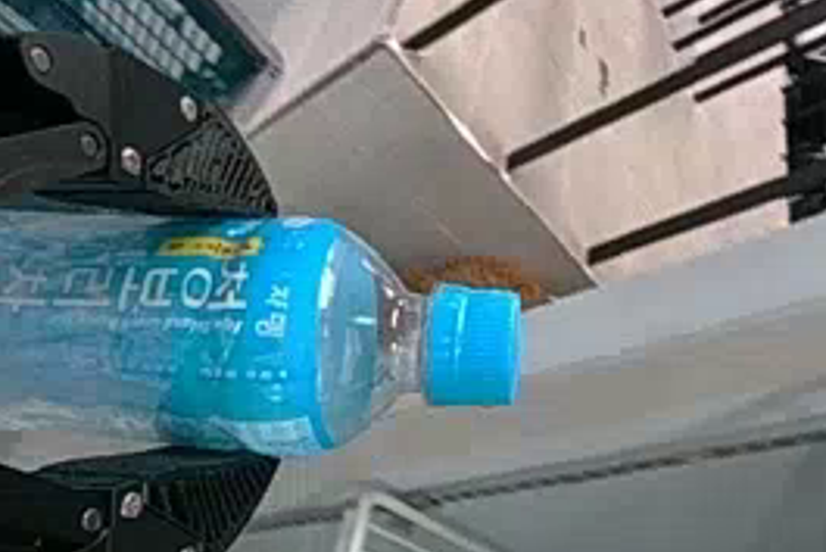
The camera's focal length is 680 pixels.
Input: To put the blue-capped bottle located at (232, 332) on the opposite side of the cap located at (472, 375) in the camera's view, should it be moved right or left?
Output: right
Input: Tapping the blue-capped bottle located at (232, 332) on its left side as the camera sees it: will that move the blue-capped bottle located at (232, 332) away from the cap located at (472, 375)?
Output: no
